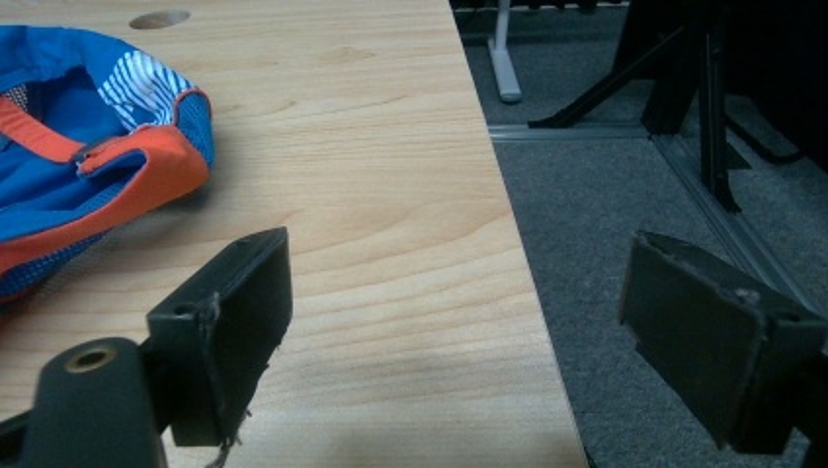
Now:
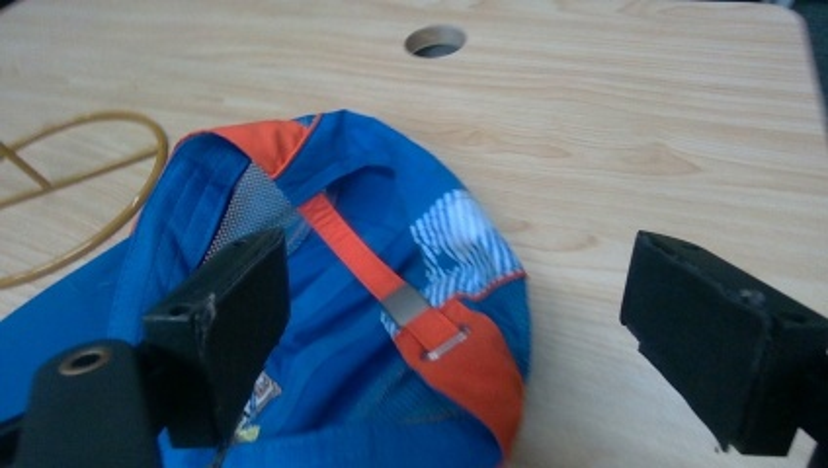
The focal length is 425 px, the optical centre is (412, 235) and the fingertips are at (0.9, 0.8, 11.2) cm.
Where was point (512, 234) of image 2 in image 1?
[225, 113]
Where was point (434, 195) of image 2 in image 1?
[115, 58]
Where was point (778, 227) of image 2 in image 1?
[428, 72]
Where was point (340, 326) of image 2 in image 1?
[37, 195]
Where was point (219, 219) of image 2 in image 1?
out of view
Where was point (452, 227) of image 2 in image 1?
[132, 74]
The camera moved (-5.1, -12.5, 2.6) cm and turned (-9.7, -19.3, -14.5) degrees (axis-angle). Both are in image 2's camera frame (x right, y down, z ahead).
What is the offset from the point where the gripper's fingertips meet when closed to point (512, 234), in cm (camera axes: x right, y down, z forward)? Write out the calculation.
In image 1: (225, 113)
Lens distortion: small
With the camera's turn undone = (225, 113) rotated by (9.7, 19.3, 14.5) degrees = (415, 17)
Shift in y = 17 − 234 = -217 px
Pixels from centre = 17 − 235 = -218 px
Depth = (focal length × move down − pixels from centre × move ahead) ÷ shift = (425 × (-12.5) − (-218) × 2.6) ÷ (-217) = (-5312.5 − (-566.8)) ÷ (-217) = -4745.7 ÷ (-217) = 21.9 cm
Right of the camera = (x − centre x) × depth ÷ focal length = (512 − 412) × 21.9 ÷ 425 = 5.2 cm
Down from the camera = (y − centre y) × depth ÷ focal length = (234 − 235) × 21.9 ÷ 425 = -0.1 cm
Offset = (right, down, depth) − fingertips = (5.2, -0.1, 21.9) − (0.9, 0.8, 11.2) = (4.3, -0.9, 10.7) cm
Between the fingers? no
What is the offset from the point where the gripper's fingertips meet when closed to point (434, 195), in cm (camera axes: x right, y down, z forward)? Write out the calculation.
In image 1: (115, 58)
Lens distortion: small
With the camera's turn undone = (115, 58) rotated by (9.7, 19.3, 14.5) degrees = (331, -50)
Shift in y = -50 − 195 = -245 px
Pixels from centre = -50 − 235 = -285 px
Depth = (focal length × move down − pixels from centre × move ahead) ÷ shift = (425 × (-12.5) − (-285) × 2.6) ÷ (-245) = (-5312.5 − (-741)) ÷ (-245) = -4571.5 ÷ (-245) = 18.7 cm
Right of the camera = (x − centre x) × depth ÷ focal length = (434 − 412) × 18.7 ÷ 425 = 1.0 cm
Down from the camera = (y − centre y) × depth ÷ focal length = (195 − 235) × 18.7 ÷ 425 = -1.8 cm
Offset = (right, down, depth) − fingertips = (1.0, -1.8, 18.7) − (0.9, 0.8, 11.2) = (0.1, -2.6, 7.5) cm
Between the fingers? no
